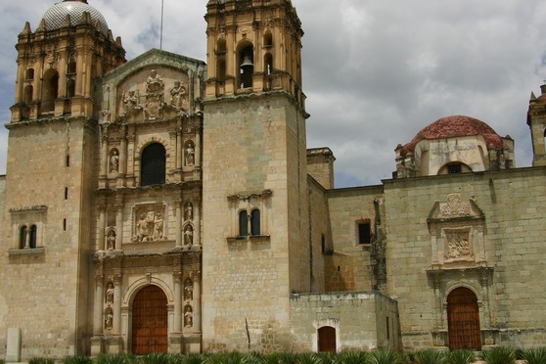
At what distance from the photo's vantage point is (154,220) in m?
29.0

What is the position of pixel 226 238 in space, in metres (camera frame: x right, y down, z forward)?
(-1.71, 2.06, 26.84)

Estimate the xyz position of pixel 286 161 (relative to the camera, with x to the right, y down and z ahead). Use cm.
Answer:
(49, -74, 2682)

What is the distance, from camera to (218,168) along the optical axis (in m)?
27.6

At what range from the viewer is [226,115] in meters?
28.0

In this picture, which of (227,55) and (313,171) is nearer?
(227,55)

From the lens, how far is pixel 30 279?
29110 millimetres

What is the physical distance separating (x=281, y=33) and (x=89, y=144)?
9.15 metres

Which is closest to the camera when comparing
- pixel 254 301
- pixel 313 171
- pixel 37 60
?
pixel 254 301

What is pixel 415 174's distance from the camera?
34445 mm

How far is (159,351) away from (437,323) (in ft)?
35.1

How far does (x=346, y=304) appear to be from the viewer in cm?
2499

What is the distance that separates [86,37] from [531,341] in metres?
21.6

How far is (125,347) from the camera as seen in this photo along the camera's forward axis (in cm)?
2812

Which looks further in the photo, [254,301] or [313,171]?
[313,171]

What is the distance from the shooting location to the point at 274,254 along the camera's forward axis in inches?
1029

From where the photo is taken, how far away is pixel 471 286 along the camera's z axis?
28.1 m

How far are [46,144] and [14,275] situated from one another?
547 cm

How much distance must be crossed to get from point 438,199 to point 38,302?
1637 centimetres

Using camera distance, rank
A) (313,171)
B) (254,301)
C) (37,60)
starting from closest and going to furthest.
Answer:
(254,301) → (37,60) → (313,171)

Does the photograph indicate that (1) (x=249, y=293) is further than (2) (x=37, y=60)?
No

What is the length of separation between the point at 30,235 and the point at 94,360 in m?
10.6

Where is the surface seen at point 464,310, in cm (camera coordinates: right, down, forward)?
(738, 496, 2823)
